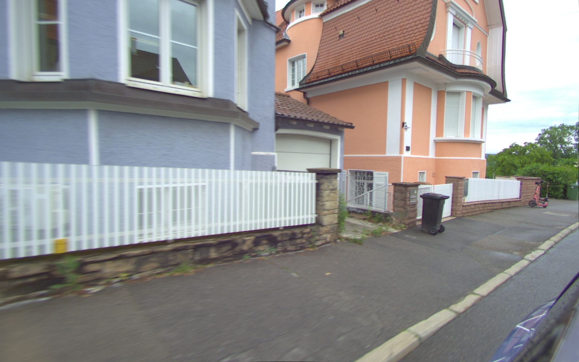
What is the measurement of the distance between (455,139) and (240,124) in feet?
33.9

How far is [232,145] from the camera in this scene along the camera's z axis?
5.21 m

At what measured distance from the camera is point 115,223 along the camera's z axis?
410 cm

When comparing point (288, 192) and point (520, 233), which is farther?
point (520, 233)

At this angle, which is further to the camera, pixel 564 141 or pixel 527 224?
pixel 564 141

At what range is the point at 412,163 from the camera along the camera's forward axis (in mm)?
11263

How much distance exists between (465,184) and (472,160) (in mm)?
3863

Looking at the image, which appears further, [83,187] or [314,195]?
[314,195]

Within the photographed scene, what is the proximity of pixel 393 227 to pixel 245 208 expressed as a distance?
4.32m

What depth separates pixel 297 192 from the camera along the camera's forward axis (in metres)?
5.19

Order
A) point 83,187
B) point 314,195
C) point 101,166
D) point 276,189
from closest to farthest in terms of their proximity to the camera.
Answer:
point 83,187
point 101,166
point 276,189
point 314,195

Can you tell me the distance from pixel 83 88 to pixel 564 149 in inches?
3946

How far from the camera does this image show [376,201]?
33.1 ft

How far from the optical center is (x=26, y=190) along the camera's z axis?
115 inches

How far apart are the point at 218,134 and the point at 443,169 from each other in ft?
35.1

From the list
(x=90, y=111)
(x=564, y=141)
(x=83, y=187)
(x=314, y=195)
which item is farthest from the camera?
(x=564, y=141)

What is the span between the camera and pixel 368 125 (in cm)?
1200

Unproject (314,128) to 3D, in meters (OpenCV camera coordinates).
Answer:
(0.81, -1.32, 8.29)

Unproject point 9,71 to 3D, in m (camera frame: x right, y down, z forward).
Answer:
(-3.68, -1.36, 3.99)

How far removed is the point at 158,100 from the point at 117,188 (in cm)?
129

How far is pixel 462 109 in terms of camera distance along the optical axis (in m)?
12.5

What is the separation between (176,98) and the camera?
14.9 ft

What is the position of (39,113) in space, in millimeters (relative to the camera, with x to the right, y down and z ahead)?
(-3219, -808, 3917)
